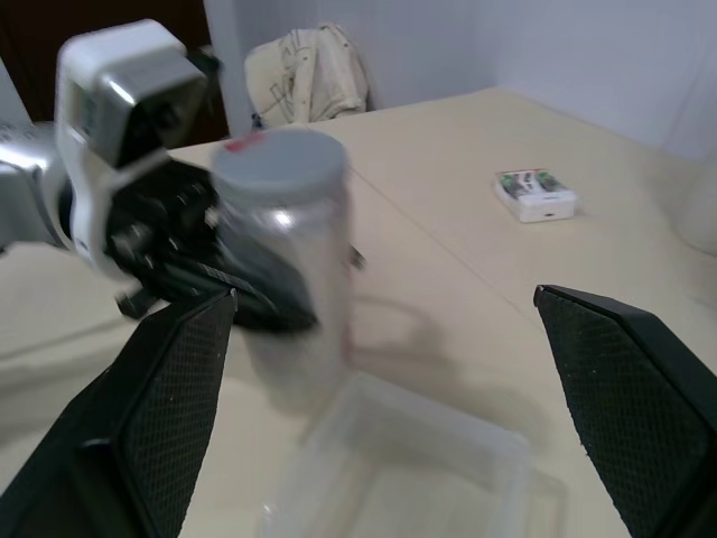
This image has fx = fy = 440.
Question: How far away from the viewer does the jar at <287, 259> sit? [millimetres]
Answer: I'd estimate 167 millimetres.

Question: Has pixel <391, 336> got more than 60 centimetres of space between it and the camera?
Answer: No

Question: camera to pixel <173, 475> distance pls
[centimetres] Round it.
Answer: It's about 7 centimetres away.

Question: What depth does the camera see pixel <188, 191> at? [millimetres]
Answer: Approximately 198 millimetres.

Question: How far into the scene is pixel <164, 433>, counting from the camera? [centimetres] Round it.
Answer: It's about 7 centimetres away.

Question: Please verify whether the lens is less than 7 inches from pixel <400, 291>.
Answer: No

